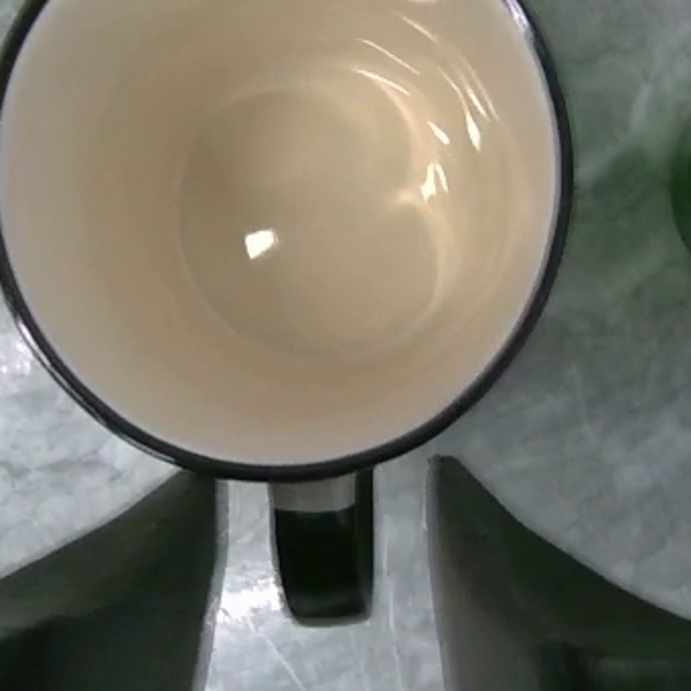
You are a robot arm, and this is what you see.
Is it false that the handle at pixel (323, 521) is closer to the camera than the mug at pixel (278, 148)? No.
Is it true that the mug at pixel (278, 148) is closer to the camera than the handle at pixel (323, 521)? No.
